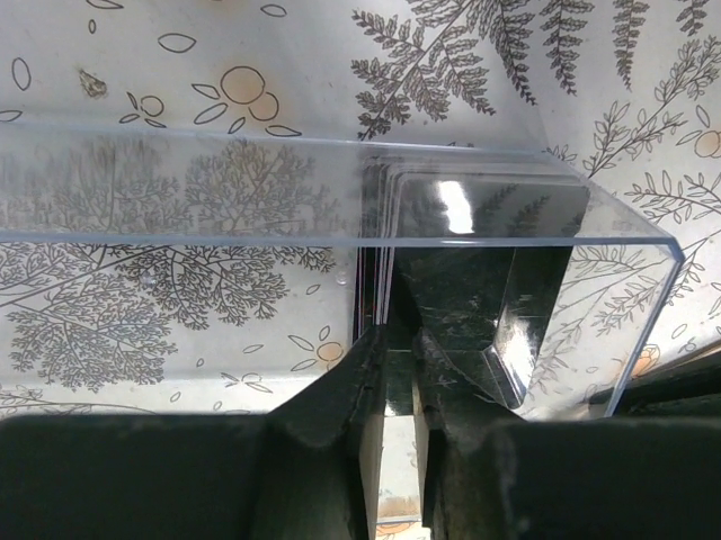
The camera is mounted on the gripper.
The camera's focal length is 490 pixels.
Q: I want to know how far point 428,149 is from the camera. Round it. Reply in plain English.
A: Maybe 14 centimetres.
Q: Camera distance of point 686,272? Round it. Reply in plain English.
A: About 18 centimetres from the camera.
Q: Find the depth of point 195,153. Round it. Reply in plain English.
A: That's 14 centimetres.
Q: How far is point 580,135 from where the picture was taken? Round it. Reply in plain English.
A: It's roughly 15 centimetres from the lens.
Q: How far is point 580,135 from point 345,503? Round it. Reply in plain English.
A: roughly 13 centimetres
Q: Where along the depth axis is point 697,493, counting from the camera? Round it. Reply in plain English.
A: Roughly 3 centimetres.
